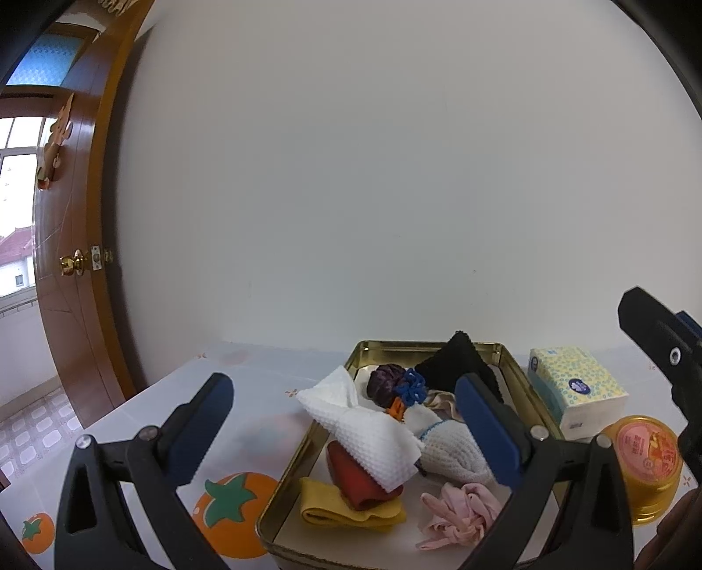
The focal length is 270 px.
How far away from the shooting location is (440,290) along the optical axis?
1.218ft

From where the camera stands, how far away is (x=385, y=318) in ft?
1.329

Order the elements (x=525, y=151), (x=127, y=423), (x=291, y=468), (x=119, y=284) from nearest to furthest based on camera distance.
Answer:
(x=291, y=468) < (x=127, y=423) < (x=525, y=151) < (x=119, y=284)

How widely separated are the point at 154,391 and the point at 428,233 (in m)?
0.455

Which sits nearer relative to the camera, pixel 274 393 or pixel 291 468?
pixel 291 468

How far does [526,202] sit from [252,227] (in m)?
0.434

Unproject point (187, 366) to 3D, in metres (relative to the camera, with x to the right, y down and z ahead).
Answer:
(-0.257, 0.111, 0.385)

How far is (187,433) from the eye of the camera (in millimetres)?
66

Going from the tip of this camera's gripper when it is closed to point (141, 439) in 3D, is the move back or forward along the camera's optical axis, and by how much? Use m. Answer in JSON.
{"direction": "back", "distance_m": 0.076}

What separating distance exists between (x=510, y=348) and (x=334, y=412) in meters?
0.321

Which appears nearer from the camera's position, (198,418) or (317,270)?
(198,418)

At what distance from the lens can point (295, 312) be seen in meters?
0.442

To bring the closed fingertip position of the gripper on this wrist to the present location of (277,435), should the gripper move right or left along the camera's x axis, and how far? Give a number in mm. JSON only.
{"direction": "left", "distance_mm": 66}

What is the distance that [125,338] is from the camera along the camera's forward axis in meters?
0.625

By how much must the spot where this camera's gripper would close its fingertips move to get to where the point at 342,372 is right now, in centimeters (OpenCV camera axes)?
(0.1, 2.8, 9.6)

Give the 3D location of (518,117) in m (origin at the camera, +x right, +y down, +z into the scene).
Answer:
(0.264, -0.271, 0.263)

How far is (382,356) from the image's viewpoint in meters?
0.346

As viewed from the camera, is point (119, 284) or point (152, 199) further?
point (119, 284)

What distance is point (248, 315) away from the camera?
0.469 metres

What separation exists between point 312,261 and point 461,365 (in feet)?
0.877

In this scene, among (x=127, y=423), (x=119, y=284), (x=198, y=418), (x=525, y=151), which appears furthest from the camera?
(x=119, y=284)

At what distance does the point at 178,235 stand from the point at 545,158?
67.4 cm

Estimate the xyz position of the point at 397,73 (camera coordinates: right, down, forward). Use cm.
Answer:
(8.5, -34.2, 29.3)

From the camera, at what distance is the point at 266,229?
0.416 metres

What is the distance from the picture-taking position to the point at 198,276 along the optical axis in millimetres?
478

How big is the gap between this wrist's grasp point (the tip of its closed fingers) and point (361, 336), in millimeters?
295

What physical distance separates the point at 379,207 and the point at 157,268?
502mm
